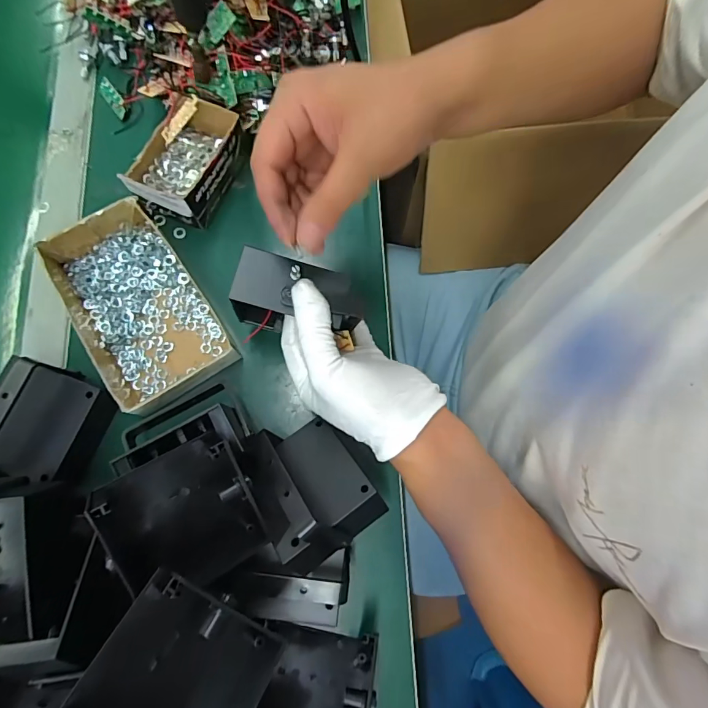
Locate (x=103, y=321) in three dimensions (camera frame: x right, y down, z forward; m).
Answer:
(-0.231, -0.030, 0.380)

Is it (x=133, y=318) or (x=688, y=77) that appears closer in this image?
(x=688, y=77)

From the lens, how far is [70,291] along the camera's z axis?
38.2 centimetres

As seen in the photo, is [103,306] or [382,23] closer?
[103,306]

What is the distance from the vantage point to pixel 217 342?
385 millimetres

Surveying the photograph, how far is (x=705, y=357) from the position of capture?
0.17m

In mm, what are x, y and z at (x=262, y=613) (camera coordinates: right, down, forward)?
(-67, 192, 304)

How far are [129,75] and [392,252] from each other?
1.258 feet

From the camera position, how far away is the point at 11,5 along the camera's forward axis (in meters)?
0.74

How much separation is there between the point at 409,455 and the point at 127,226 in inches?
13.30

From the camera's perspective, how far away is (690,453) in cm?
17.1

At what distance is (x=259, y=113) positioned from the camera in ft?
1.31

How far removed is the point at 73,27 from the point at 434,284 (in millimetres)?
508

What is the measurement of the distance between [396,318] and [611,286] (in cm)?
35.2

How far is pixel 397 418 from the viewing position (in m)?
0.27

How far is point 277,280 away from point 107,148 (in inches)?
11.45

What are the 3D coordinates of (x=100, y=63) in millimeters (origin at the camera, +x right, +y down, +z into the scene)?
(-275, -315, 446)

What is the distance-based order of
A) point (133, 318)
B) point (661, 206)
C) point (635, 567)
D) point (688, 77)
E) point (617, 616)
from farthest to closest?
1. point (133, 318)
2. point (688, 77)
3. point (617, 616)
4. point (661, 206)
5. point (635, 567)

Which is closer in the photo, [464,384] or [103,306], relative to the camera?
[103,306]

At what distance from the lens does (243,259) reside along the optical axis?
0.29 metres

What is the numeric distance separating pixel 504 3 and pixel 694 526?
74.4 cm

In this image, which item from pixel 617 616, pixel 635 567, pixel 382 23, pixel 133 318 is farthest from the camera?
pixel 382 23

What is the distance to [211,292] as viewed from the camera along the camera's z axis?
407 mm
